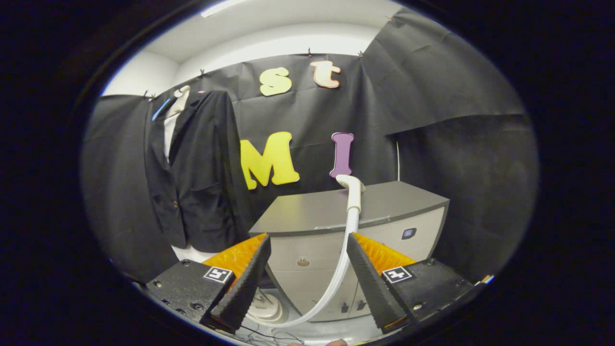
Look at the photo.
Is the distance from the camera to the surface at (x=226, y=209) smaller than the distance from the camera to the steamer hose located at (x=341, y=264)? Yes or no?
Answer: no
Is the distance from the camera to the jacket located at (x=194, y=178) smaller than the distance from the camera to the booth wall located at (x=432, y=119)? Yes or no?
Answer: yes
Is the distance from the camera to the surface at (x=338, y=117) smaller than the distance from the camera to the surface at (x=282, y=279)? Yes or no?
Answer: no
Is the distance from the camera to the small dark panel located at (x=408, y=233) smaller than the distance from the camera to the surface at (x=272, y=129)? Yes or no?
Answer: yes
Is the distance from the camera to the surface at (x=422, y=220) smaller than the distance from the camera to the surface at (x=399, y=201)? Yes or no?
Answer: yes
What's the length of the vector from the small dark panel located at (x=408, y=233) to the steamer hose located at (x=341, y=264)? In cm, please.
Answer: 21.3 cm
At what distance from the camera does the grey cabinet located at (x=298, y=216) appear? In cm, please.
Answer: 40.5 cm
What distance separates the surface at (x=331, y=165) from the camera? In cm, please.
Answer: 85.8 cm
